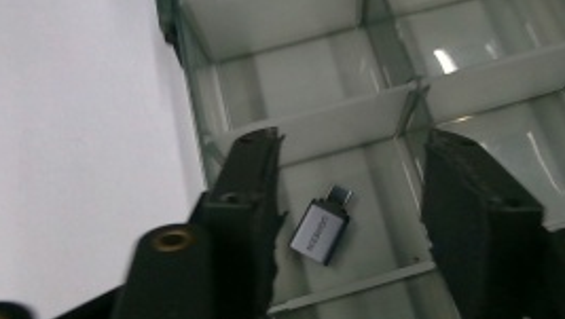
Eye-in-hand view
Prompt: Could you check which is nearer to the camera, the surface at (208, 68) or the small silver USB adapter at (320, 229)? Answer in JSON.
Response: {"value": "small silver USB adapter at (320, 229)"}

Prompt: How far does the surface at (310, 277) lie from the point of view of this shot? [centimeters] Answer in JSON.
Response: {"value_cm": 15.7}

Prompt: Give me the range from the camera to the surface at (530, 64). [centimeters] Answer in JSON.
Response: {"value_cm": 13.1}

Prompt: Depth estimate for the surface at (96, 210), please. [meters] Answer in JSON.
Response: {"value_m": 0.173}

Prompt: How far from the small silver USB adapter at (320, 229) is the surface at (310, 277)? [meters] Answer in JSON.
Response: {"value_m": 0.017}

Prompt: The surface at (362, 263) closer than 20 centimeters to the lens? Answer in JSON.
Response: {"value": true}

